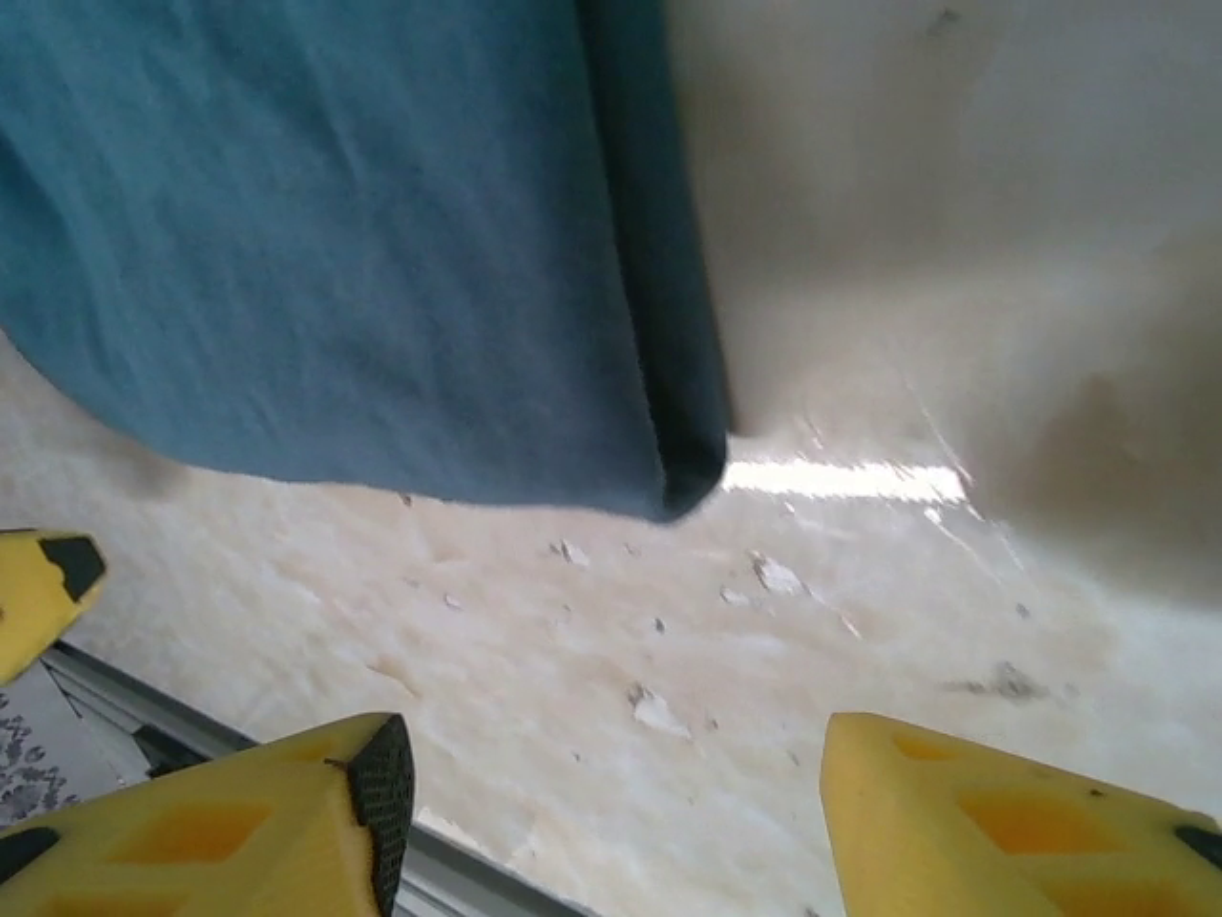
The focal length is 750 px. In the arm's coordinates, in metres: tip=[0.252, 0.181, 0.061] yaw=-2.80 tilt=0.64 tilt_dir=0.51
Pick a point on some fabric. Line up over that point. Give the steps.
Fabric: pixel (375, 243)
Going straight down, the gripper lands at: (789, 546)
Gap right in the image ~ -0.073 m
Gap up in the image ~ 0.044 m
Image right, in the arm's axes = (cos(yaw), sin(yaw)) = (cos(-2.80), sin(-2.80)) = (-0.942, -0.335)
Image up, in the arm's axes = (-sin(yaw), cos(yaw)) = (0.335, -0.942)
Move = gap right * image right + gap up * image up = -0.073 * (-0.942, -0.335) + 0.044 * (0.335, -0.942) = (0.084, -0.017) m
Goal = tip + move = (0.252, 0.181) + (0.084, -0.017) = (0.336, 0.164) m
Length of the move = sqrt(0.084**2 + (-0.017)**2) = 0.086 m
Already lined up (within 0.02 m)? 0.086 >= 0.02, so no
